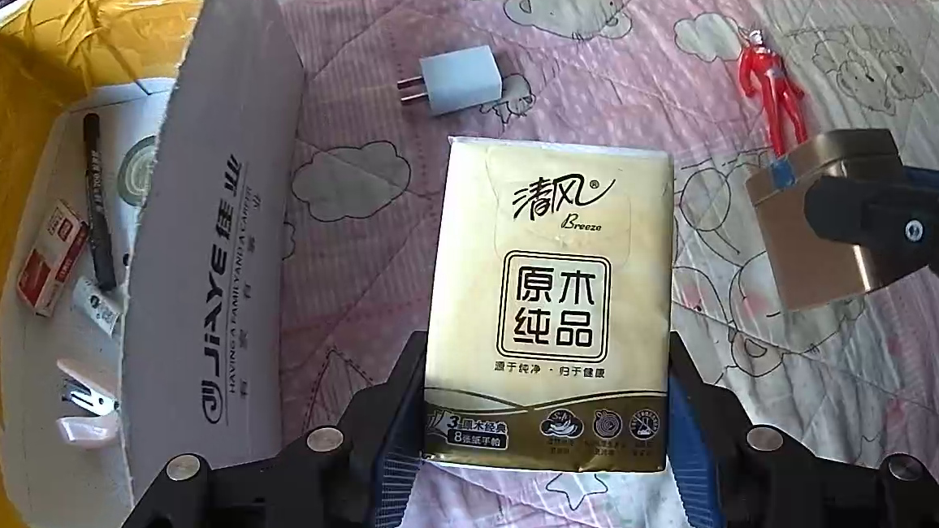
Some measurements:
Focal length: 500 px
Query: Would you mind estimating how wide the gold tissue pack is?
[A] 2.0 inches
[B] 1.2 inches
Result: A
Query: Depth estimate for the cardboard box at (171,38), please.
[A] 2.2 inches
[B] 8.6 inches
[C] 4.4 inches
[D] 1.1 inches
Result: B
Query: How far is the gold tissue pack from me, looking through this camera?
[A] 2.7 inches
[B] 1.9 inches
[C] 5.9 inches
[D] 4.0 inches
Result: D
